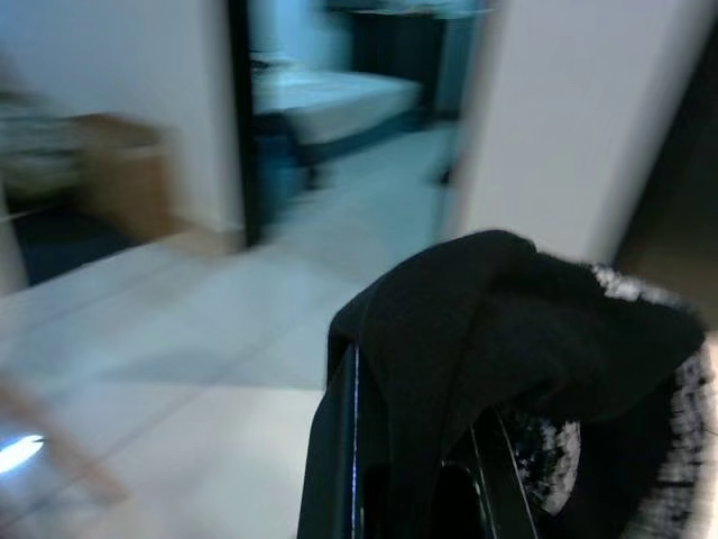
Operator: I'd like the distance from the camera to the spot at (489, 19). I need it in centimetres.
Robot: 85.6
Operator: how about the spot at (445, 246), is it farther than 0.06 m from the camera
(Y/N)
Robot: Y.
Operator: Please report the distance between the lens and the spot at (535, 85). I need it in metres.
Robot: 0.861
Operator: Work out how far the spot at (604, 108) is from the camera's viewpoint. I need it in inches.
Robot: 32.8
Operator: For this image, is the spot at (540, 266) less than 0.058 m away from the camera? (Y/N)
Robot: N.
